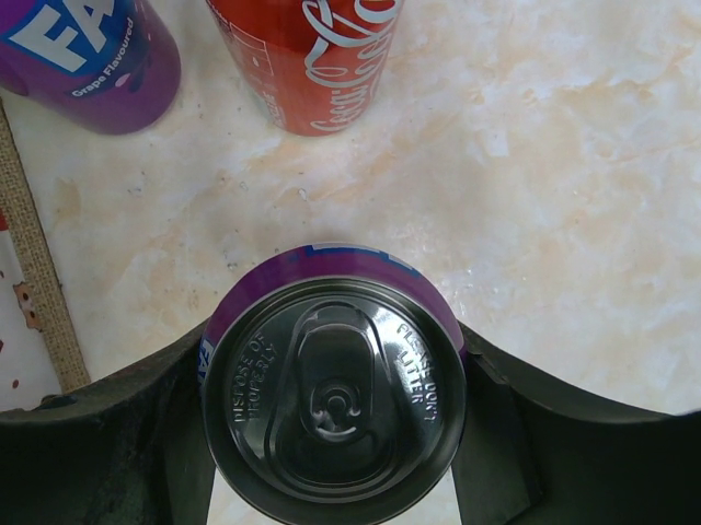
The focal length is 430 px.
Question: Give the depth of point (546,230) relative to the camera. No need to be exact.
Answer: approximately 23cm

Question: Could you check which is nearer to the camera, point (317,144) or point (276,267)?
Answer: point (276,267)

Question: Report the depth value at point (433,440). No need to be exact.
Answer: approximately 9cm

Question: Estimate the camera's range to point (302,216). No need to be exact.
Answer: approximately 22cm

